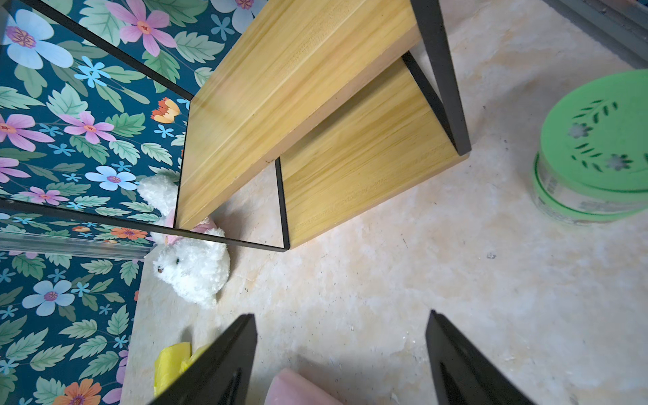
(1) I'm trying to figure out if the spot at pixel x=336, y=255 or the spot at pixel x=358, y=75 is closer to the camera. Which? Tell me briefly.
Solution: Closer: the spot at pixel x=358, y=75
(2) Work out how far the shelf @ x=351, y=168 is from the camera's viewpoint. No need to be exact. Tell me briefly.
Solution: About 0.34 meters.
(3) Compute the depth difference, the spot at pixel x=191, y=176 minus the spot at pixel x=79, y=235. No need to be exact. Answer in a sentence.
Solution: Depth difference is -0.41 meters.
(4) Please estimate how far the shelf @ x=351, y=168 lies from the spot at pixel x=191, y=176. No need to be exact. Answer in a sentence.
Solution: I'd say 0.21 meters.
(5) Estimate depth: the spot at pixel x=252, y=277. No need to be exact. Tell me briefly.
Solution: 0.42 meters, roughly.
